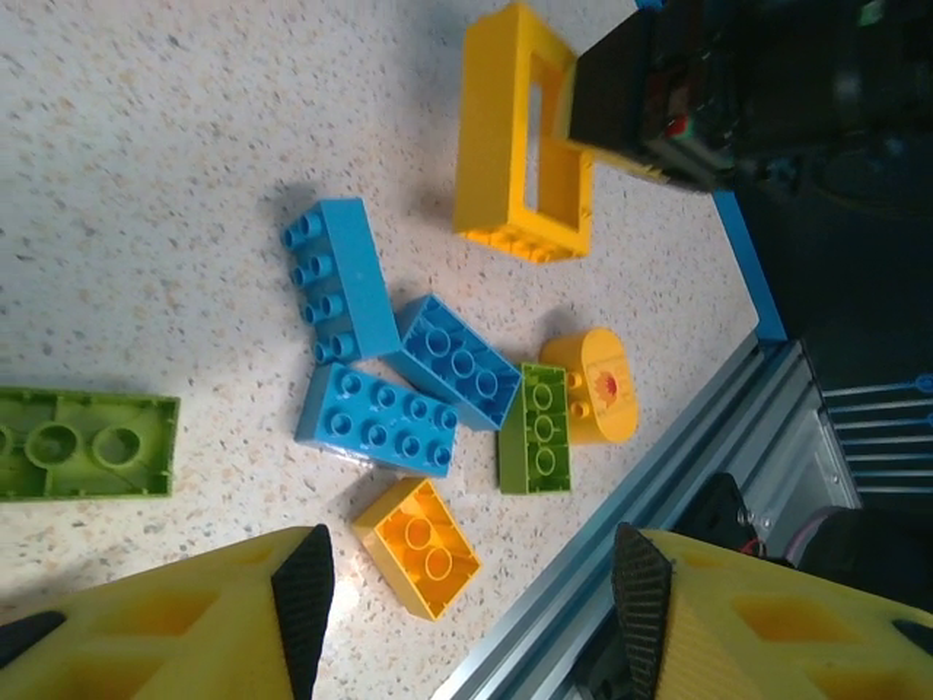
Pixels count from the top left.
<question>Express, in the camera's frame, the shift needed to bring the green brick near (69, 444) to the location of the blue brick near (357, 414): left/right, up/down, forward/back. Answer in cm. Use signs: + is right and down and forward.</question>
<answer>(7.4, -0.2, 5.9)</answer>
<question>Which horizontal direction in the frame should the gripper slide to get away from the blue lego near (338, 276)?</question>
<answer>right</answer>
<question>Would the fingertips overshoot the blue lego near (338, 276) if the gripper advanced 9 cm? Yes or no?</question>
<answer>no</answer>
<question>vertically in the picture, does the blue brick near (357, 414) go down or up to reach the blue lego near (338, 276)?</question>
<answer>up</answer>
